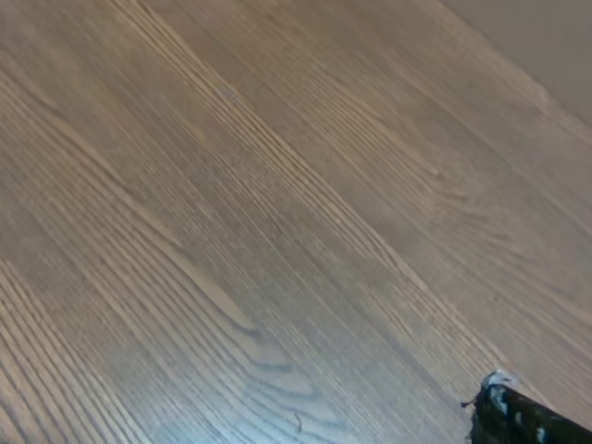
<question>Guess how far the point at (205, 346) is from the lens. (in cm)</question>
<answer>39.6 centimetres</answer>
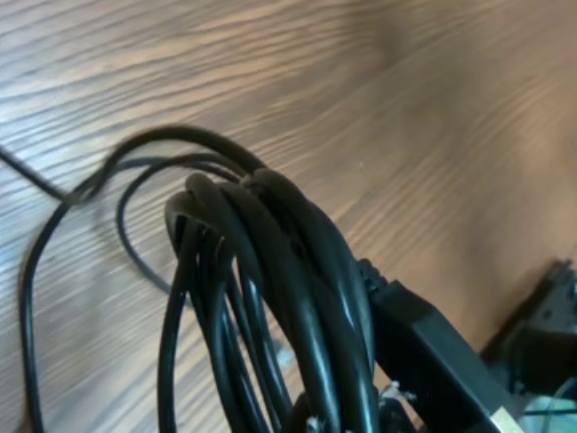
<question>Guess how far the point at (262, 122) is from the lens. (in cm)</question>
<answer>38.9 centimetres</answer>
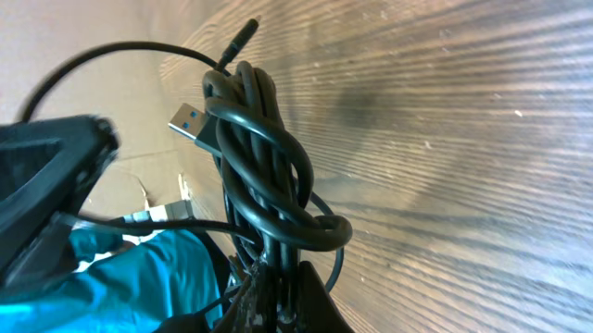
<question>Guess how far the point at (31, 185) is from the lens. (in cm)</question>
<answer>11.3 centimetres</answer>
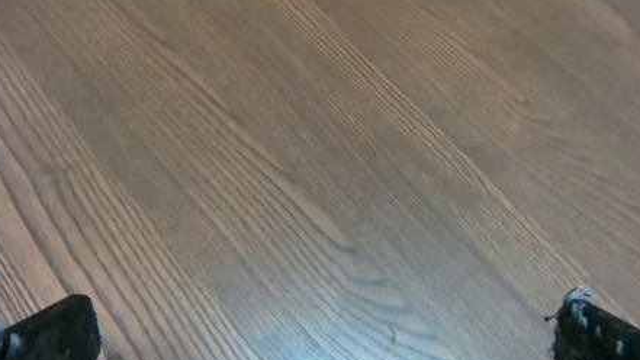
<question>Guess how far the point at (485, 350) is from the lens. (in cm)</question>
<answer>41.0 centimetres</answer>
